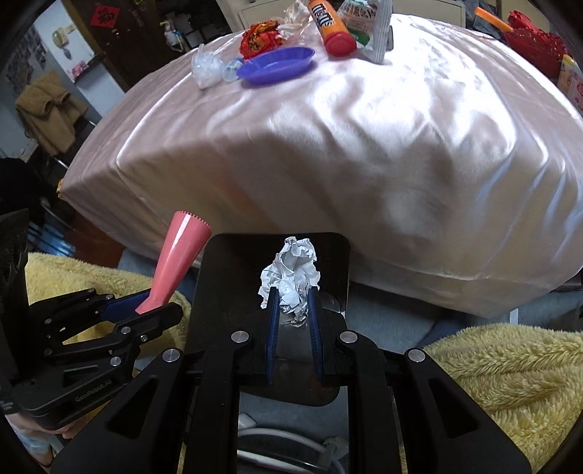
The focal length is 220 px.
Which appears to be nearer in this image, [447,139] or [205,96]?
[447,139]

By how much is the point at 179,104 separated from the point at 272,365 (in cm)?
27.0

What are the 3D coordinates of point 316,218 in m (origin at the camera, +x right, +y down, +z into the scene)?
(0.025, -0.020, 0.215)

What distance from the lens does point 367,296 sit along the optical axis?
418 mm

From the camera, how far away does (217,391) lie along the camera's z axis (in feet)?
0.170

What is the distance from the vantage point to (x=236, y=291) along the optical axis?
0.260m

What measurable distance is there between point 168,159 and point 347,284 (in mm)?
211

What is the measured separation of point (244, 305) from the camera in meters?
0.250

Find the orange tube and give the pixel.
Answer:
(329, 27)

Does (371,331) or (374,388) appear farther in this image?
(371,331)

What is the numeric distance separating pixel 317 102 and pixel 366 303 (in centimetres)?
38.3

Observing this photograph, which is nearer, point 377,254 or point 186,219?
point 186,219

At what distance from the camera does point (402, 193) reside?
0.452 feet

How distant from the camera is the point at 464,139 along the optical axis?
0.090m

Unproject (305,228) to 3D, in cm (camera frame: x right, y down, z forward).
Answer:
(1.6, -1.3, 24.4)

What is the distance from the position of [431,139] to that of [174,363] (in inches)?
6.26

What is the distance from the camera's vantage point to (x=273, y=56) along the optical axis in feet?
0.588

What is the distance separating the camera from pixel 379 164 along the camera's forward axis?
0.403ft
